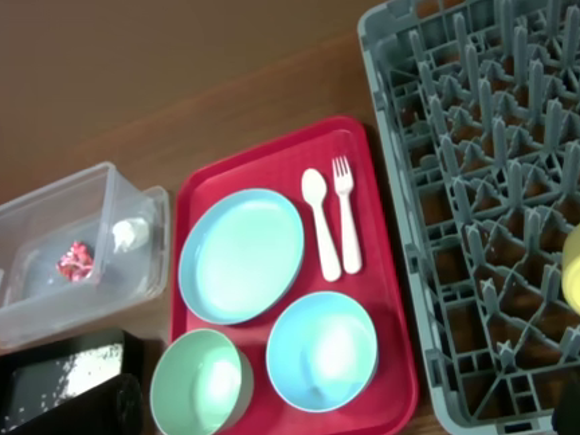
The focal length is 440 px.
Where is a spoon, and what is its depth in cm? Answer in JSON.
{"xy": [313, 179], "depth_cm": 57.0}
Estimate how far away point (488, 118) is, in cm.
49.3
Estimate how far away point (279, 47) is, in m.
0.700
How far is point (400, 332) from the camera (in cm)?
45.9
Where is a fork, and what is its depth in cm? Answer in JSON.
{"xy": [343, 177], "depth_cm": 55.8}
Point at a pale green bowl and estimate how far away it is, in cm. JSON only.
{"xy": [202, 387], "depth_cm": 51.6}
